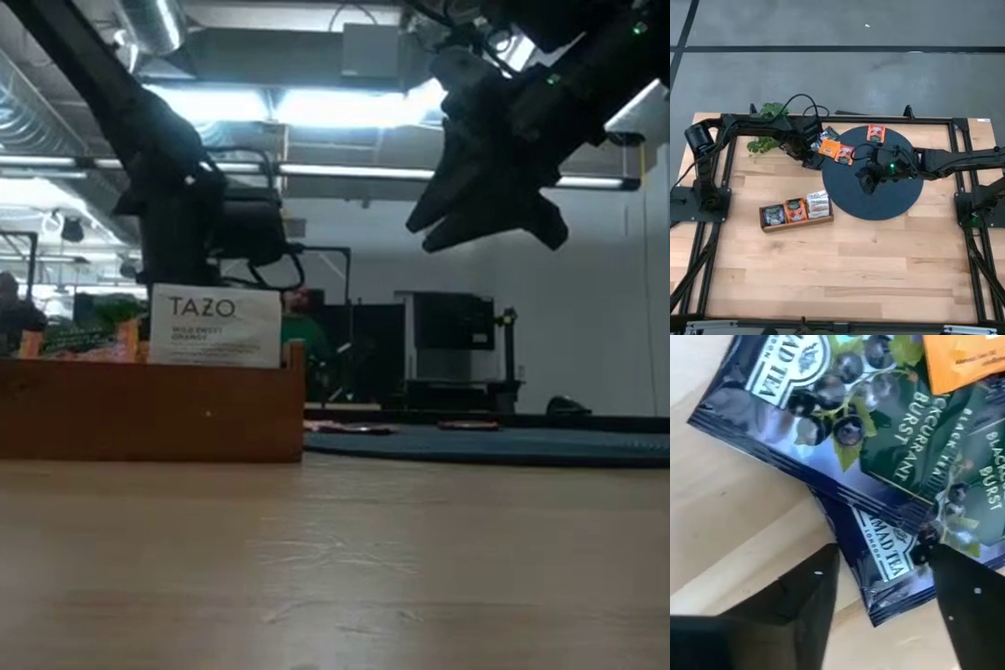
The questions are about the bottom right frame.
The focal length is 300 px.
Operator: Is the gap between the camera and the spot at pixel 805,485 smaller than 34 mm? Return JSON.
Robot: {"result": false}
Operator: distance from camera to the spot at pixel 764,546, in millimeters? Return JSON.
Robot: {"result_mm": 87}
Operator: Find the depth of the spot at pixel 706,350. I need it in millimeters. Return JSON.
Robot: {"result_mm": 74}
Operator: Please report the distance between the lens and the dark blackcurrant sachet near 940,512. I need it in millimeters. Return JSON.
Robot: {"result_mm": 88}
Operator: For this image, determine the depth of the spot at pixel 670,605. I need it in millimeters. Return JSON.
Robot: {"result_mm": 89}
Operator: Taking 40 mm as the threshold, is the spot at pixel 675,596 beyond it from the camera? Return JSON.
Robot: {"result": true}
